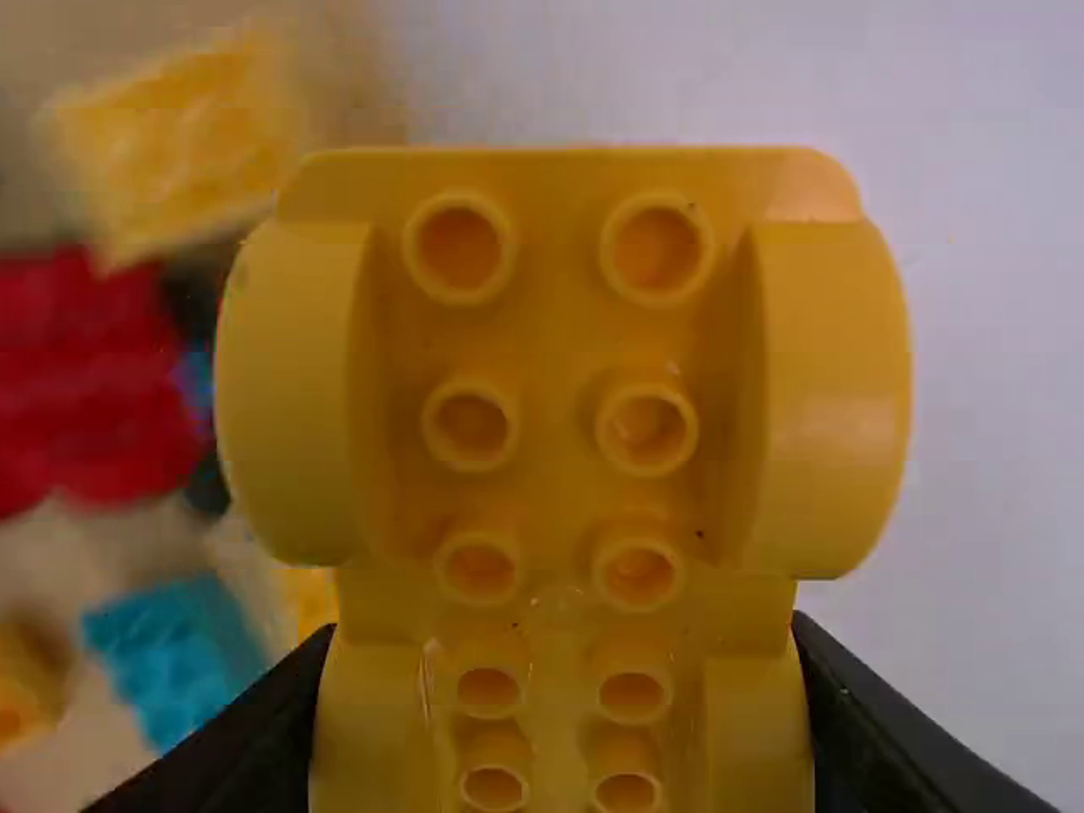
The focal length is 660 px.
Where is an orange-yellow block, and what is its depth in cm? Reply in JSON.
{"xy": [588, 390], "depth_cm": 6.5}
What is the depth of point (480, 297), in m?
0.060
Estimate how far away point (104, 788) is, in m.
0.225
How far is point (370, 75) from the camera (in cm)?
14.3
